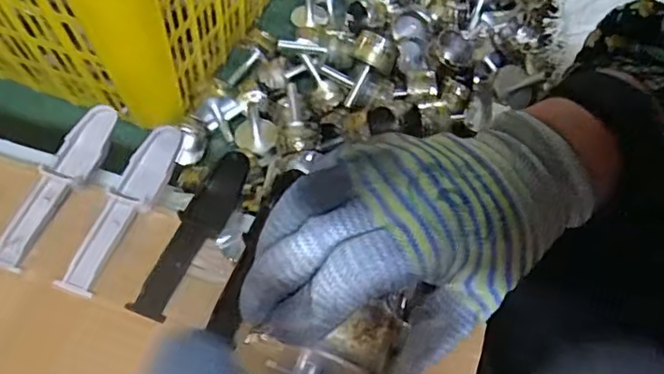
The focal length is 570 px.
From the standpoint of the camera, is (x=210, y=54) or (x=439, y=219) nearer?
(x=439, y=219)

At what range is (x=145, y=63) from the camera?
2.540ft

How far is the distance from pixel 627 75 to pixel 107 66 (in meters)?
0.68

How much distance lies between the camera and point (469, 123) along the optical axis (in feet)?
2.36

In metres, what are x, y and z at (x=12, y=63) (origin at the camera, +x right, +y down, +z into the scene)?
(-0.457, -0.177, 0.871)

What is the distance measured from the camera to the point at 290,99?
839mm

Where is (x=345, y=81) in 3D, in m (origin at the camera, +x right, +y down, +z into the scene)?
(0.021, -0.152, 0.824)

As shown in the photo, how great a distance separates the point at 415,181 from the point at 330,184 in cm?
3.6

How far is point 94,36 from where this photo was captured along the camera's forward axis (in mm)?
729

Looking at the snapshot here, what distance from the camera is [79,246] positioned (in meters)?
0.32

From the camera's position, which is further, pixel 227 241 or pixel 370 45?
pixel 370 45

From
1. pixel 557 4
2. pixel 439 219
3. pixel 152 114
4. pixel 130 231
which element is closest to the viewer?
pixel 439 219

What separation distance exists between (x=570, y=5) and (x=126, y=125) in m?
0.64

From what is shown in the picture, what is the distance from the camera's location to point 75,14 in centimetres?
70.0

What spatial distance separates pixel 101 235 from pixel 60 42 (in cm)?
54.9

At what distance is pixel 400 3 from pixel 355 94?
264 millimetres

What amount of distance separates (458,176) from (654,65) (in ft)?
0.40

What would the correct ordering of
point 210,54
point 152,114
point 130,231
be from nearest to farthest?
point 130,231, point 152,114, point 210,54

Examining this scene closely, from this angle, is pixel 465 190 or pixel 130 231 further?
pixel 130 231

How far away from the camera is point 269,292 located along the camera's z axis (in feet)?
0.73

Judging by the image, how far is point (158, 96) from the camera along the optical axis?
2.691 ft

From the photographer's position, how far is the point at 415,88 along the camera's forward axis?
79.8 cm

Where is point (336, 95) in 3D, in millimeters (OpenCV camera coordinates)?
(8, -132, 831)
